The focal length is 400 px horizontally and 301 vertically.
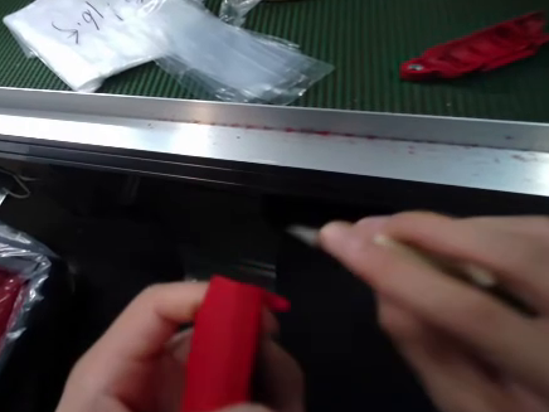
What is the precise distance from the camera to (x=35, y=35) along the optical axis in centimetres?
32.1

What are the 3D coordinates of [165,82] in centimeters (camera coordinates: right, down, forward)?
(-8.5, -13.8, 32.4)

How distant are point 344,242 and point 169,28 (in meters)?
0.306

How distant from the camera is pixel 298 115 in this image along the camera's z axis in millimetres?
311

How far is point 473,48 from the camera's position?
0.348 metres

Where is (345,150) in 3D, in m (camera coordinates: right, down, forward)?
(0.048, -0.052, 0.310)

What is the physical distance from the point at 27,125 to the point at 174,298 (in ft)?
0.817

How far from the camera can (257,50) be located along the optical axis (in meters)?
0.341

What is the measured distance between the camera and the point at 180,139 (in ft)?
1.000

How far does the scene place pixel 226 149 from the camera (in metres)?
0.304

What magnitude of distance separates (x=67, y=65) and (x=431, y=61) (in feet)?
0.979

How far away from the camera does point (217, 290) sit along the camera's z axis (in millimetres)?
147

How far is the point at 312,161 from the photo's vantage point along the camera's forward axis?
1.000 feet

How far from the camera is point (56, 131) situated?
0.295 metres

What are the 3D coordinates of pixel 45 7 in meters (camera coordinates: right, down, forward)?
(-0.229, -0.276, 0.334)
